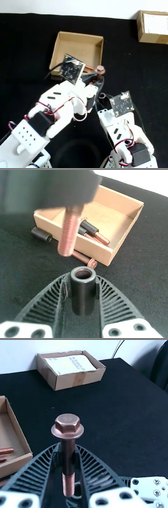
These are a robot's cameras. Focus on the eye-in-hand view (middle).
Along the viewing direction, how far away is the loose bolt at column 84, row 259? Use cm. 26.6 cm
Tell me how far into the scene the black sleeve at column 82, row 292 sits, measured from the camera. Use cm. 11.9 cm
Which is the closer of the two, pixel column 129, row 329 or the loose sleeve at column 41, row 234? pixel column 129, row 329
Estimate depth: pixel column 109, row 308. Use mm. 92 mm
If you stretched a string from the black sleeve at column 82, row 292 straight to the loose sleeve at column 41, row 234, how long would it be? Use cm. 19.6 cm
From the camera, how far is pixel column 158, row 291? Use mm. 245 mm
